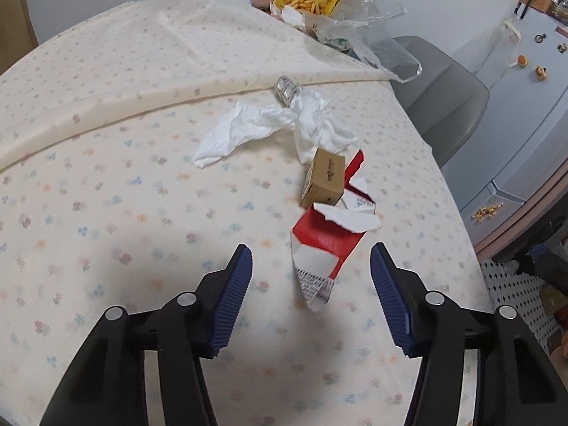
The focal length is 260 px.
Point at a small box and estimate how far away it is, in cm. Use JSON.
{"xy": [322, 186], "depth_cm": 19.3}
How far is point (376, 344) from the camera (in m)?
0.152
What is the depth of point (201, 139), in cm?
21.6
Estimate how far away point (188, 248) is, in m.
0.149
